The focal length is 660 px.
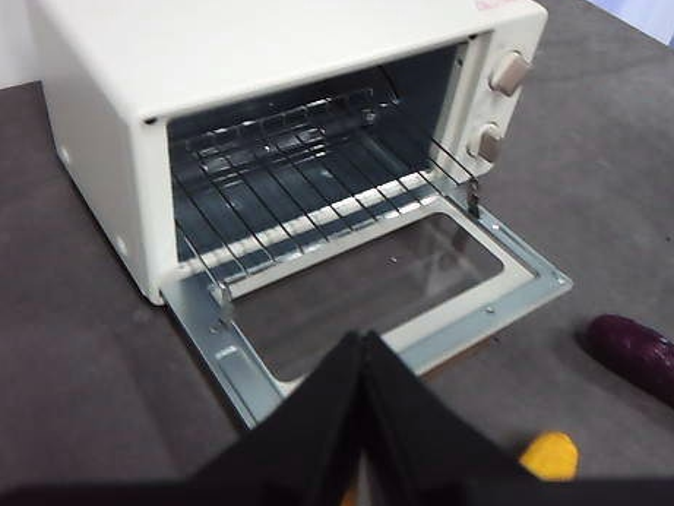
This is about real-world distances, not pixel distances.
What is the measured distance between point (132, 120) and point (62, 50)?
4.50 inches

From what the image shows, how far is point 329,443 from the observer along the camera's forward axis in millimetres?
89

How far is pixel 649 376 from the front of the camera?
51.9cm

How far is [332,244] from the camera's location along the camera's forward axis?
1.825 feet

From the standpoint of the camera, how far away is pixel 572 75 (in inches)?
34.74

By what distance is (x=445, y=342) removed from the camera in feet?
1.612

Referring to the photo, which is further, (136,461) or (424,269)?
(424,269)

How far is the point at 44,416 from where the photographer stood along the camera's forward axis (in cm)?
47.5

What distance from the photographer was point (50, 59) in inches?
19.64

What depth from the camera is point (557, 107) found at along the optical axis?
0.821 meters

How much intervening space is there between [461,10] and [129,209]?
0.296 meters

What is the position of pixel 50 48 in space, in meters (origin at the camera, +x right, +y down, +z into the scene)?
(-0.208, -0.149, 0.487)

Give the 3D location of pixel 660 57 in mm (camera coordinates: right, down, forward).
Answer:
(471, -285, 945)

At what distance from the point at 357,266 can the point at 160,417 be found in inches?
8.38

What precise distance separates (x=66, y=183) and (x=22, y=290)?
130mm

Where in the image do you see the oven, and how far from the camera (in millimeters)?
(277, 88), 430 millimeters

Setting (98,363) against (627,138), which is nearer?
(98,363)

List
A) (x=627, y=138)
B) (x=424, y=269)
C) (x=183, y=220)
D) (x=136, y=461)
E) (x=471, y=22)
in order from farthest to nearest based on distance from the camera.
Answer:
(x=627, y=138)
(x=424, y=269)
(x=183, y=220)
(x=471, y=22)
(x=136, y=461)
